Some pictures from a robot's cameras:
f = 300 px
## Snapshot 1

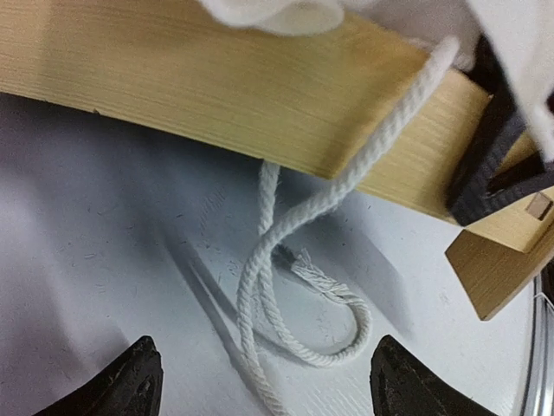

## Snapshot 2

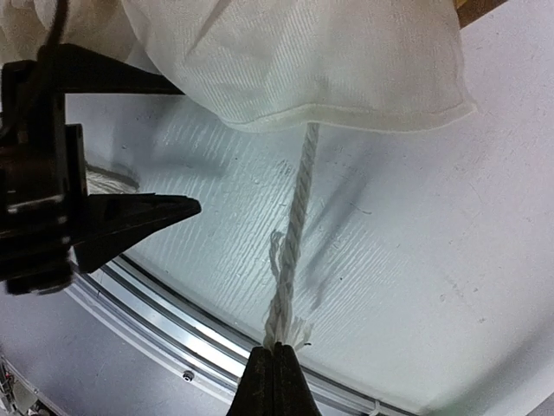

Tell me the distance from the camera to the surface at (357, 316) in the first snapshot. 17.6 cm
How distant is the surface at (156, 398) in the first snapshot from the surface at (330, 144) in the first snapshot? 10.8 cm
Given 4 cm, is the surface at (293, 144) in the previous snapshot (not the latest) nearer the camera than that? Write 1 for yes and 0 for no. 0
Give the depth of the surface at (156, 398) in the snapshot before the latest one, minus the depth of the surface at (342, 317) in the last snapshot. -13.5 cm
